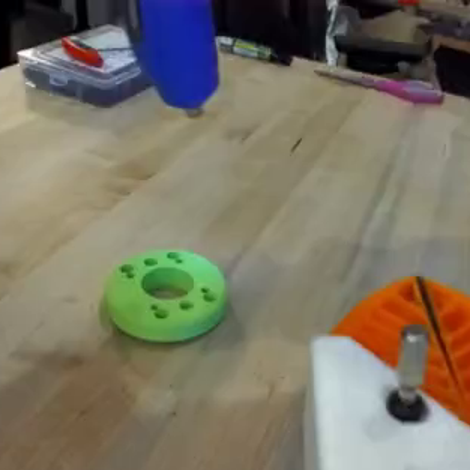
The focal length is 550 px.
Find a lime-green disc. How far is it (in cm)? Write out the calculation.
Pixel: (164, 298)
Edge pixels: (105, 296), (225, 296)
Size in pixels = 225 - 105 = 120 px
Real size ≈ 8.4 cm
Depth = focal length * real size / size in pixels = 550 * 8.4 / 120 = 38.5 cm
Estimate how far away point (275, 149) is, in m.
0.654
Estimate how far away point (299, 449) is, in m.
0.329
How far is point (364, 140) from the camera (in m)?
0.710
